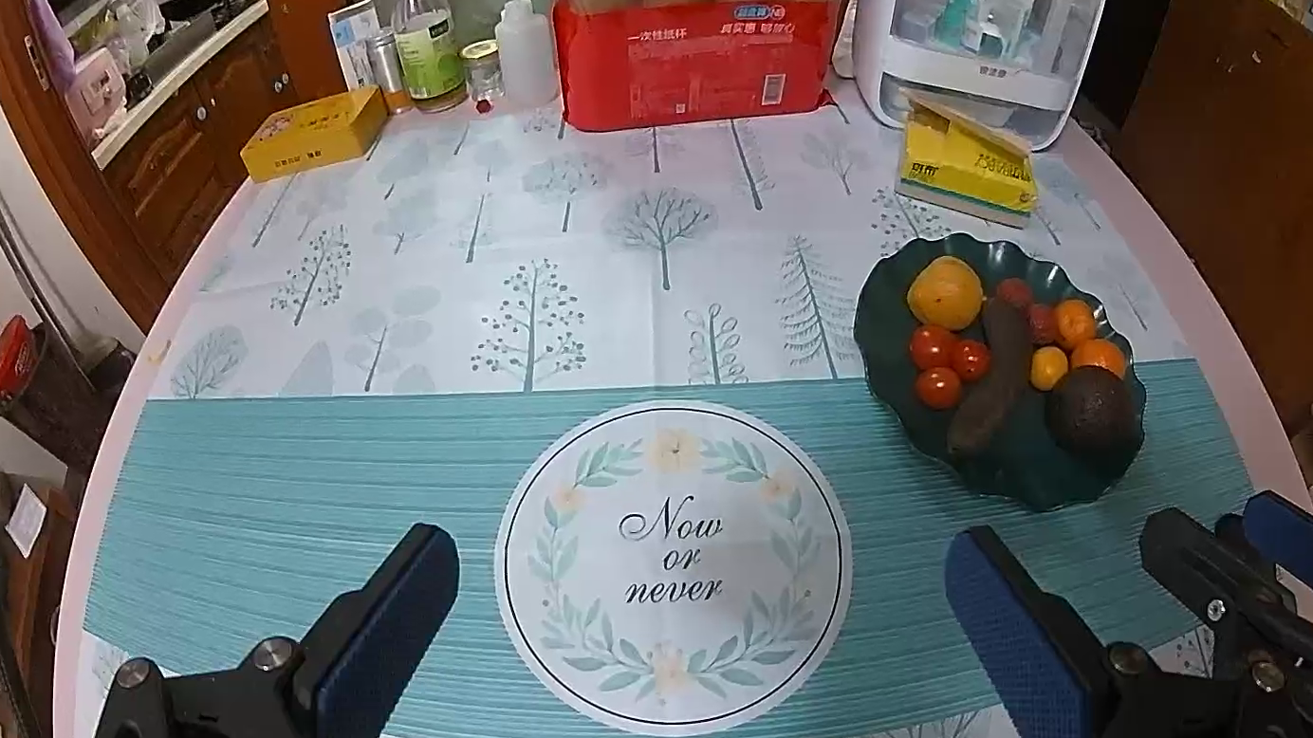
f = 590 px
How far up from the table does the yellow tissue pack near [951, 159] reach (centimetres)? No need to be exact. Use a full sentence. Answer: The yellow tissue pack near [951, 159] stands 7 centimeters high.
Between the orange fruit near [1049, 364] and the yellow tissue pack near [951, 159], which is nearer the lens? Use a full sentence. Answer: In the comparison between the yellow tissue pack near [951, 159] and the orange fruit near [1049, 364], the closer to the camera is the orange fruit.
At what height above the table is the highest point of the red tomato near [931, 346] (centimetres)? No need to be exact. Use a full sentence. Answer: Measured up from the table, the highest point of the red tomato near [931, 346] is at 3 centimeters.
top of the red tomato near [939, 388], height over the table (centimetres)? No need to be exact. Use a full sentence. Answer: Measured up from the table, the highest point of the red tomato near [939, 388] is at 3 centimeters.
